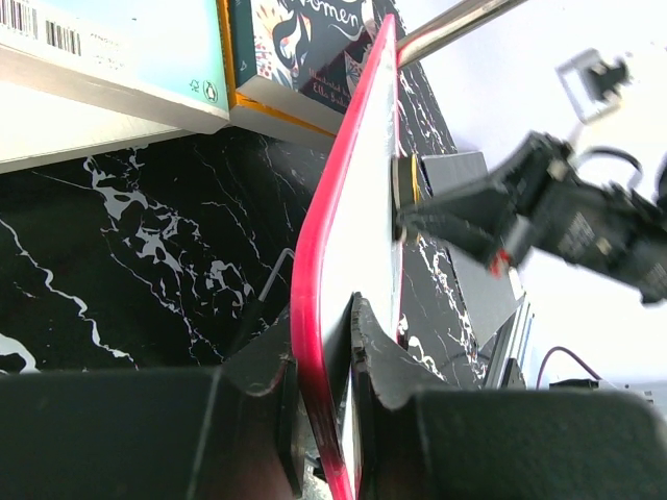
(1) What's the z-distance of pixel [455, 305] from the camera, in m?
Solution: 0.606
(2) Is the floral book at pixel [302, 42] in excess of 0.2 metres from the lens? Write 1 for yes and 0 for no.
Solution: 1
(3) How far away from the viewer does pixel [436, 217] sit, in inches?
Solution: 13.1
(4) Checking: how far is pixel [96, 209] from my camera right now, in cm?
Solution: 24.6
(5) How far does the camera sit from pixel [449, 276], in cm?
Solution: 60.7
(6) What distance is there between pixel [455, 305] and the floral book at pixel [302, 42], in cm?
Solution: 45.4
